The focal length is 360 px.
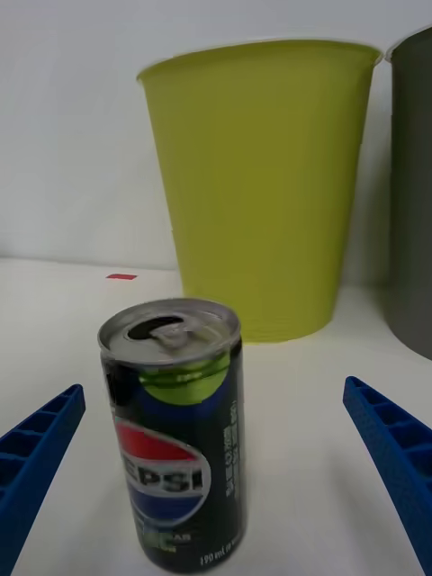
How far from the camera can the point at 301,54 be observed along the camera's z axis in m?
0.221

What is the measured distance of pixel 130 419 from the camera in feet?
0.387

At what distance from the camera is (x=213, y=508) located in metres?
0.132

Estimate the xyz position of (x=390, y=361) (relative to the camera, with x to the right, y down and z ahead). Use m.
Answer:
(0.143, 0.057, 0.284)

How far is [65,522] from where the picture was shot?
170mm

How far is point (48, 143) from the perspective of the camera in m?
0.535

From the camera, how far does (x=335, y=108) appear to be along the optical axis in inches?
9.64

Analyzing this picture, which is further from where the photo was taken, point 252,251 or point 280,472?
point 252,251

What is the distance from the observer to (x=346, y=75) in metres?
0.238

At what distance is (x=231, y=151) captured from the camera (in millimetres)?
254

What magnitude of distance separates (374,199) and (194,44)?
0.907 feet

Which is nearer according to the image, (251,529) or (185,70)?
(251,529)

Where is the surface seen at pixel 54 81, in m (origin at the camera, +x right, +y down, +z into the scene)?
(-0.222, -0.295, 0.492)

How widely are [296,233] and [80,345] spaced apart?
22.5 centimetres

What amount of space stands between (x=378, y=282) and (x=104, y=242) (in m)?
0.408

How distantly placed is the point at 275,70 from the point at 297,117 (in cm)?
3.2

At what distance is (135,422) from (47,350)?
0.252 m

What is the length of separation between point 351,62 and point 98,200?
409 mm

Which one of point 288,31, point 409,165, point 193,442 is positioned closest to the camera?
point 193,442

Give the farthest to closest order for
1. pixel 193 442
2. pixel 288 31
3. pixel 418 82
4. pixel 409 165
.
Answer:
1. pixel 288 31
2. pixel 409 165
3. pixel 418 82
4. pixel 193 442

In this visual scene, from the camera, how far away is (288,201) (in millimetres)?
268

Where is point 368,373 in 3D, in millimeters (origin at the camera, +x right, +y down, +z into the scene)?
(120, 64, 270)
